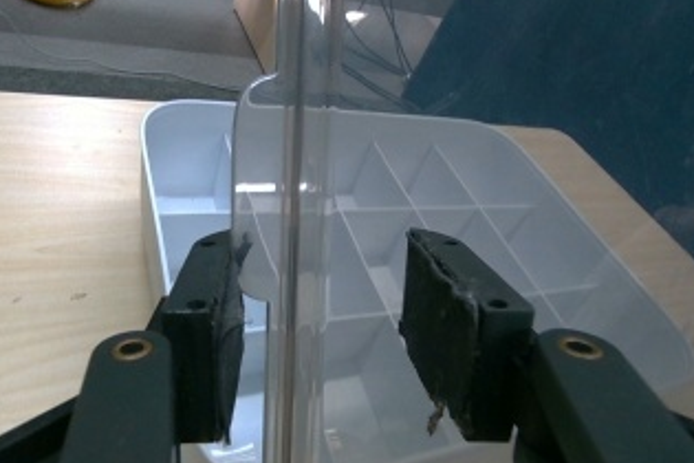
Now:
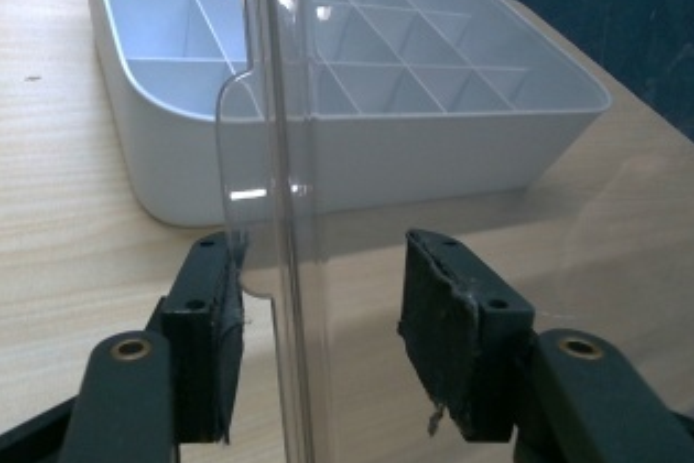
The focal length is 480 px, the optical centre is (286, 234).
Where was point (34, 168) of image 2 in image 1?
hidden
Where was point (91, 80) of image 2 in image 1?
[137, 293]
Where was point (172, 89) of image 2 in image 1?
hidden
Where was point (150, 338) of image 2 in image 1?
on the gripper
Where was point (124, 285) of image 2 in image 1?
out of view
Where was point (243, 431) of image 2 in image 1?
out of view
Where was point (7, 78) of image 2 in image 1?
[51, 298]
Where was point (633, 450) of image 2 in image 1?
on the gripper
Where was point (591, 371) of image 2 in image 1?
on the gripper
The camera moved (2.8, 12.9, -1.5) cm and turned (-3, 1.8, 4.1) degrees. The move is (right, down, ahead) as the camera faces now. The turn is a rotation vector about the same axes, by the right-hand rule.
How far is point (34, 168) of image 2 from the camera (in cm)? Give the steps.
In image 1: hidden, so can't triangulate
Depth by eye ≈ 25.4 cm
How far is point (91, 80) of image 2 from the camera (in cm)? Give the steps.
In image 1: (137, 293)
Lens distortion: small
Corrected for the turn = (137, 293) rotated by (3, -1.8, -4.1) degrees = (125, 279)
Disparity in y = 279 - 80 = 199 px
Pixels from centre = 279 - 234 = 45 px
Depth = (focal length × move down - pixels from centre × move ahead) / disparity = (480 × 12.9 - 45 × (-1.5)) / 199 = (6192 - (-67.5)) / 199 = 6259.5 / 199 = 31.5 cm
